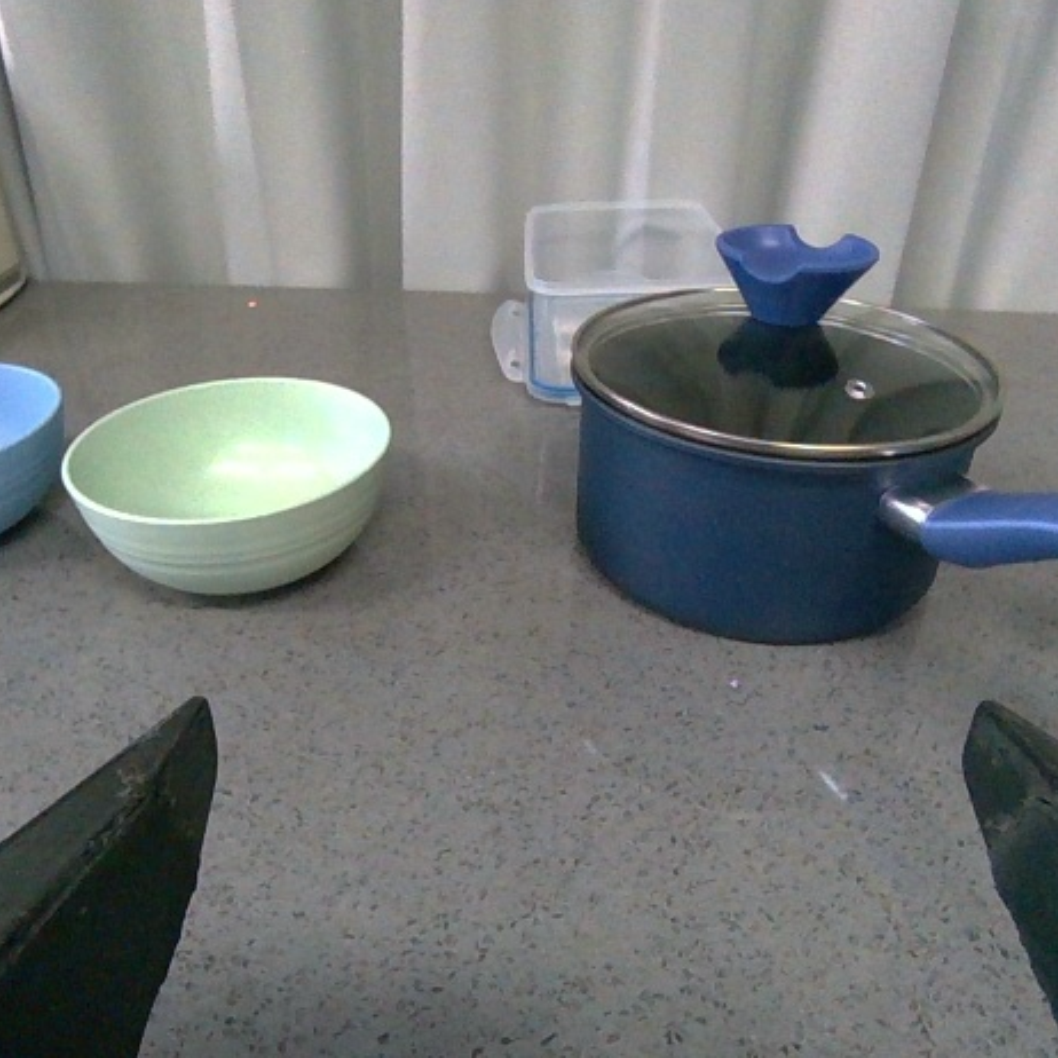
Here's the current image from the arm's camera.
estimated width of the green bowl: 121 mm.
